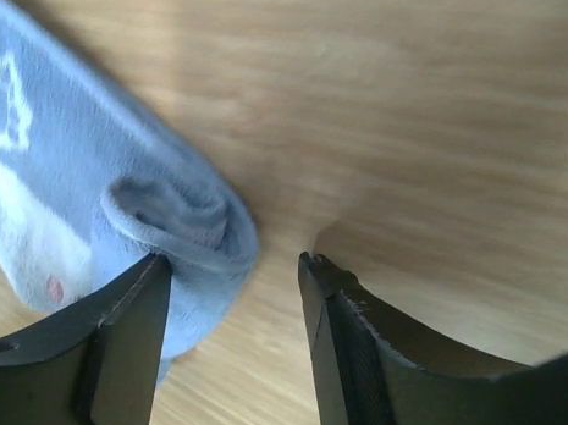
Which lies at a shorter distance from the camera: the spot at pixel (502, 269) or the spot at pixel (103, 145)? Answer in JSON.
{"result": "spot at pixel (502, 269)"}

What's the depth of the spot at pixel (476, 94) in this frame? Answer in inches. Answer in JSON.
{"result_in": 4.2}

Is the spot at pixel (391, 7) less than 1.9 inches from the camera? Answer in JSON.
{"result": false}

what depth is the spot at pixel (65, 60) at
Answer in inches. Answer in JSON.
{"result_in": 6.5}

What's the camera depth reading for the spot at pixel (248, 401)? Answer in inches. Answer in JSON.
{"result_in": 8.3}

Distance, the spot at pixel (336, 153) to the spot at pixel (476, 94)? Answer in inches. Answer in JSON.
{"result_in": 1.5}

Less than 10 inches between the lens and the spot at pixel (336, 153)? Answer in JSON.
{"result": true}

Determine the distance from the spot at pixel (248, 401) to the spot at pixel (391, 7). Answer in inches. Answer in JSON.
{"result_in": 6.7}

